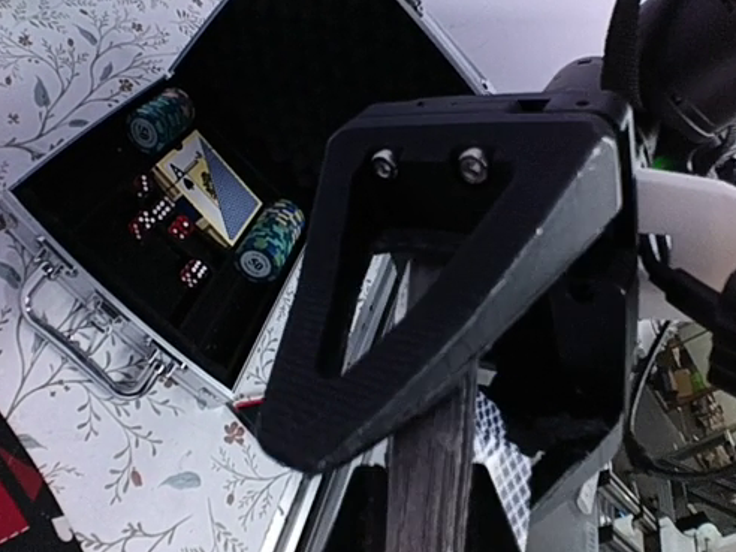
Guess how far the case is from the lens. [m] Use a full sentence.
Looking through the camera, the case is about 0.369 meters away.
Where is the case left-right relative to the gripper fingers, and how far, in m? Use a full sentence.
The TCP must translate sideways to align with the case, by 0.076 meters to the left.
